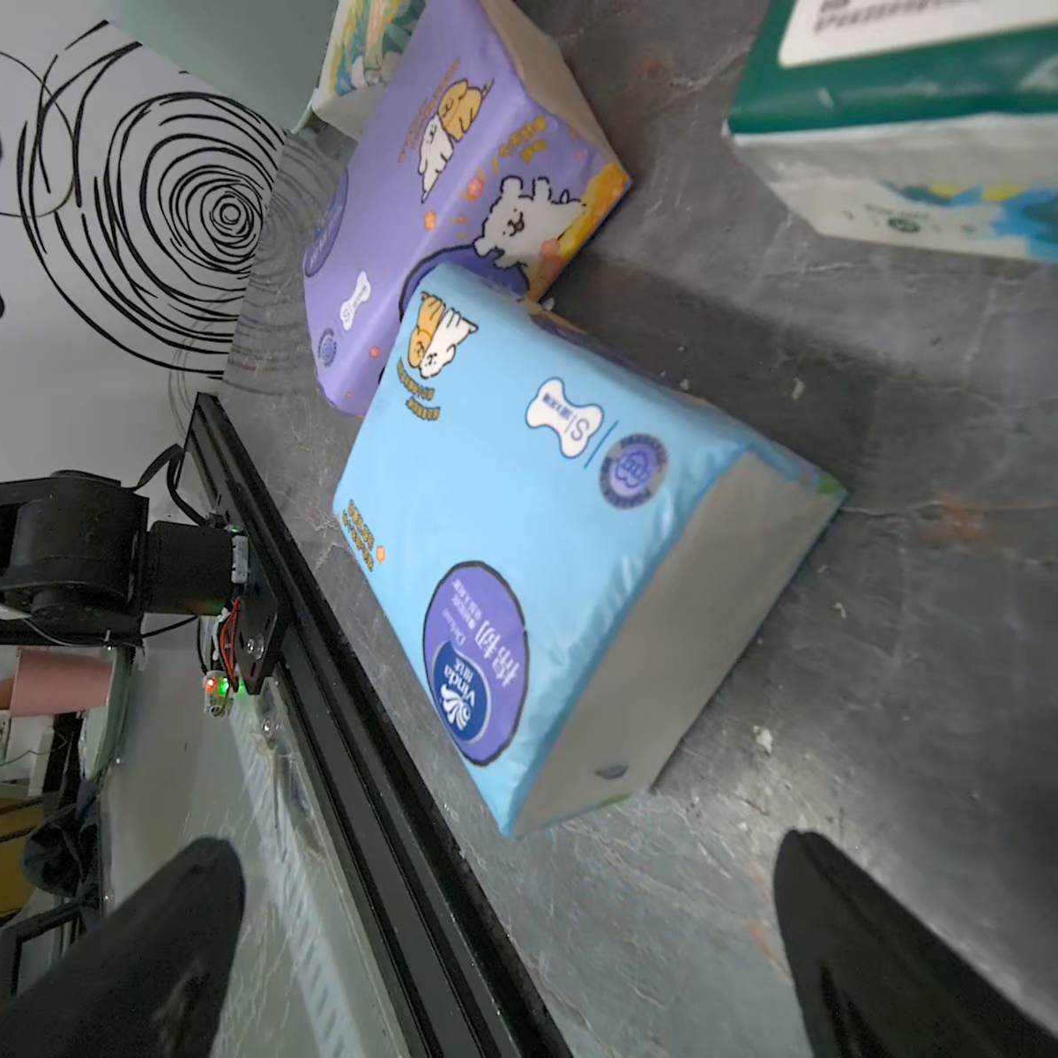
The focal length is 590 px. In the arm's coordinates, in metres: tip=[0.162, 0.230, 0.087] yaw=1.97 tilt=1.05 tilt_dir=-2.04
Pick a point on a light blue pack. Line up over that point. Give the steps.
Light blue pack: at (579, 526)
Spot straight below the gripper: (758, 807)
Gap right in the image ~ -0.003 m
Gap up in the image ~ 0.058 m
Image right, in the arm's axes = (cos(yaw), sin(yaw)) = (cos(1.97), sin(1.97)) = (-0.389, 0.921)
Image up, in the arm's axes = (-sin(yaw), cos(yaw)) = (-0.921, -0.389)
Move = gap right * image right + gap up * image up = -0.003 * (-0.389, 0.921) + 0.058 * (-0.921, -0.389) = (-0.052, -0.025) m
New position = tip + move = (0.162, 0.230) + (-0.052, -0.025) = (0.110, 0.205) m
Length of the move = sqrt((-0.052)**2 + (-0.025)**2) = 0.058 m
Lined up already (within 0.02 m)? 0.058 >= 0.02, so no
